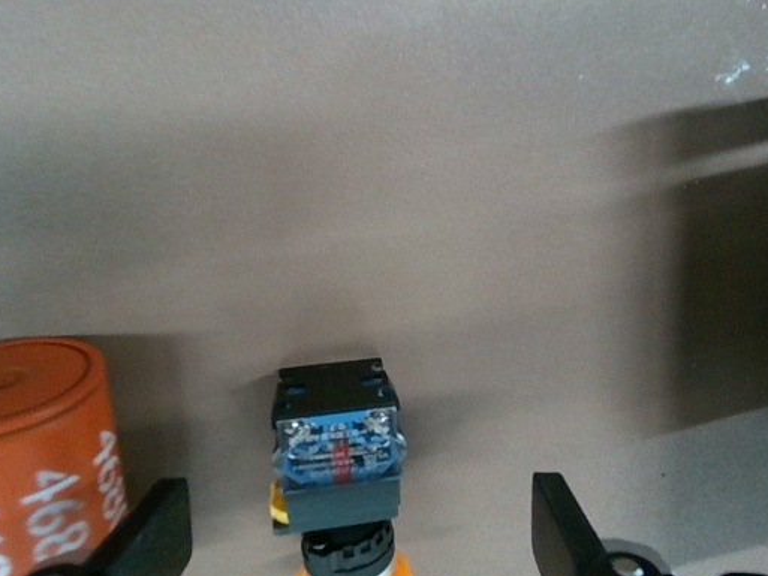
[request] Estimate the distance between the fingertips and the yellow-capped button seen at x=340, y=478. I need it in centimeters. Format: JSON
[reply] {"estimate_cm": 0.8}
